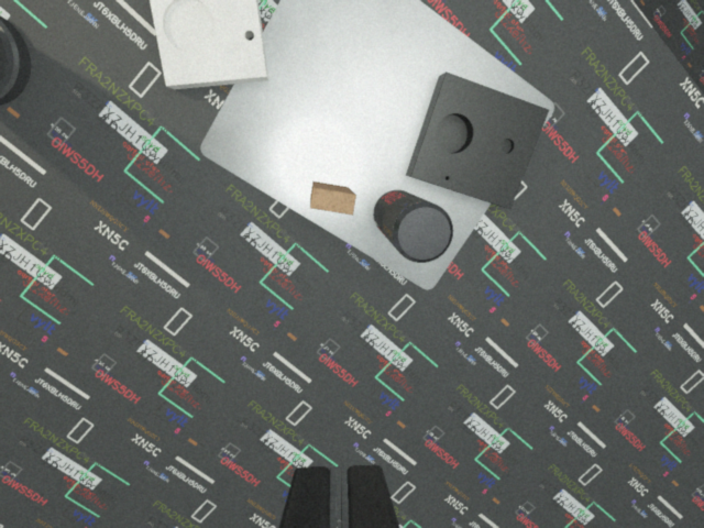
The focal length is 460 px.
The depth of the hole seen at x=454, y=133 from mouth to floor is 2 centimeters.
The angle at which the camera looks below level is 75°.
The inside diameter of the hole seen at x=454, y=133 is 4 centimeters.
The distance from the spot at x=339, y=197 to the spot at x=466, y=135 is 18 centimeters.
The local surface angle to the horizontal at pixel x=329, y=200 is 0°.
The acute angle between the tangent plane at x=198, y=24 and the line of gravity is 90°.
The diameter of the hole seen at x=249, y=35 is 1 centimeter.
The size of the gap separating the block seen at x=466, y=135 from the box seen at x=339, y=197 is 6 centimeters.
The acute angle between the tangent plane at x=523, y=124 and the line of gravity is 90°.
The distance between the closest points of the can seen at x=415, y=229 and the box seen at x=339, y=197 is 3 centimeters.
